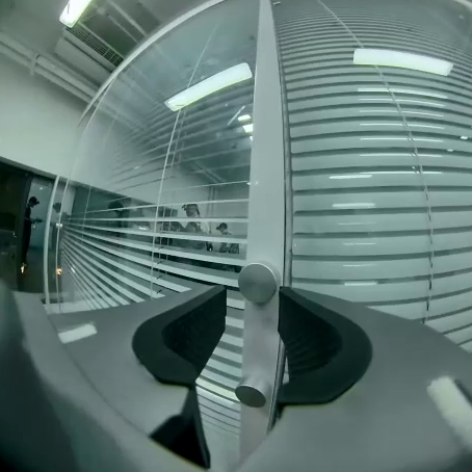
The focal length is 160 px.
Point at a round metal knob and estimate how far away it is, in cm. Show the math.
Location: (257, 282)
Edges: (238, 284), (277, 284)
Size in the image = 277 − 238 = 39 px
True size ≈ 2.9 cm
Depth = focal length × true size / size in the image = 160 × 2.9 / 39 = 11.9 cm
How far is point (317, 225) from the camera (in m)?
0.147
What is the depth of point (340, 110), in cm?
15.6
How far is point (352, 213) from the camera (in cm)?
13.7
